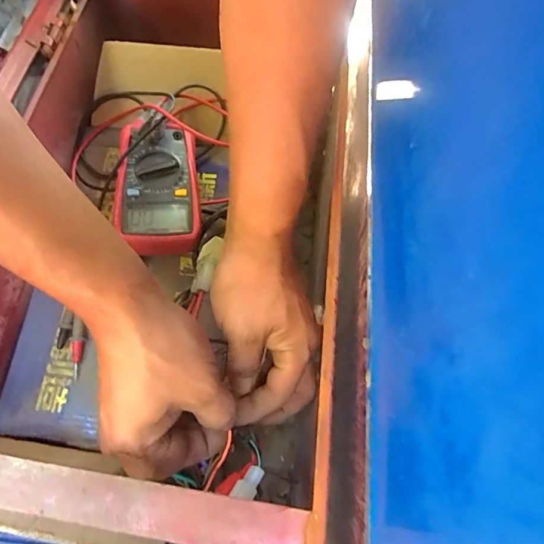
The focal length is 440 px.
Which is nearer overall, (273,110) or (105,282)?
(105,282)

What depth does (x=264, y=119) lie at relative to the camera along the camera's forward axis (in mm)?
287

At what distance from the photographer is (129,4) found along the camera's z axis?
456 mm

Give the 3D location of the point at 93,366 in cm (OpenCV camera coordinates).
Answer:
(-15.6, 8.1, 37.3)

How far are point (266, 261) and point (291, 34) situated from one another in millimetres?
143

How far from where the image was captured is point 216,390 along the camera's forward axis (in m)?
0.275

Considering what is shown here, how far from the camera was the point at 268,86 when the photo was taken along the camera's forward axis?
28.0 centimetres

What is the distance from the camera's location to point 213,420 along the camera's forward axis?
0.286 m

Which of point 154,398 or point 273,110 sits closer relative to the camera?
point 154,398

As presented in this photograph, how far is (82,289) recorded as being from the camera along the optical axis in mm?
234

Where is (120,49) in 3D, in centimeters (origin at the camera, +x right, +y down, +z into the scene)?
(-16.2, -23.4, 43.7)

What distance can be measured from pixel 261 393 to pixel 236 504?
0.094m

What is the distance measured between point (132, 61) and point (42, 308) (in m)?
0.266

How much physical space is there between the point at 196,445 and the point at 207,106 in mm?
320

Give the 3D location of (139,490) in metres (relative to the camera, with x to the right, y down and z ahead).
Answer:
(-0.074, 0.119, 0.243)

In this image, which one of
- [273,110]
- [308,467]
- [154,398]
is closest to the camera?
[154,398]

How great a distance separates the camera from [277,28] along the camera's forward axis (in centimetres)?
26.5

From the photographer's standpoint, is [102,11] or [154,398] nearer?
[154,398]

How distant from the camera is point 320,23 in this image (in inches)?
10.12

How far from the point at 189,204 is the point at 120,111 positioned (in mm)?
152

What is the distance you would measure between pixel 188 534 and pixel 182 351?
93 millimetres

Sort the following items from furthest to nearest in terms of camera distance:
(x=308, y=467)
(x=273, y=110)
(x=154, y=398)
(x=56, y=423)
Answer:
(x=308, y=467) → (x=56, y=423) → (x=273, y=110) → (x=154, y=398)

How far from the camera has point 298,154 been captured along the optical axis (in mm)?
287
